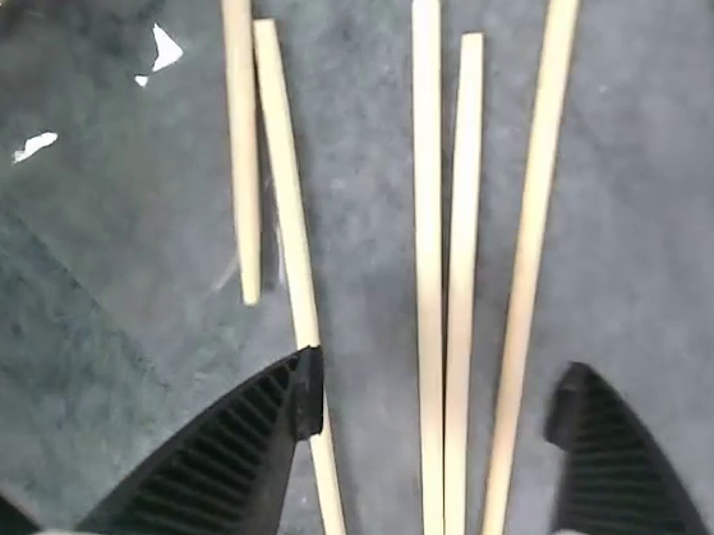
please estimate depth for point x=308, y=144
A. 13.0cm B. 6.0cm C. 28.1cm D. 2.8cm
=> A. 13.0cm
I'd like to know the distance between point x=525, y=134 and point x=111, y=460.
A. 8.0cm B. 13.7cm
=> B. 13.7cm
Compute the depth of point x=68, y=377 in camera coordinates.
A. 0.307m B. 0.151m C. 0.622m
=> B. 0.151m
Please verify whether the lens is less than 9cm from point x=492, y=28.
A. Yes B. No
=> B. No
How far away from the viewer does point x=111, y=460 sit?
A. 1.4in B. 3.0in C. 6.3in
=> C. 6.3in
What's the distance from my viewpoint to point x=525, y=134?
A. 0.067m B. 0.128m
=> B. 0.128m
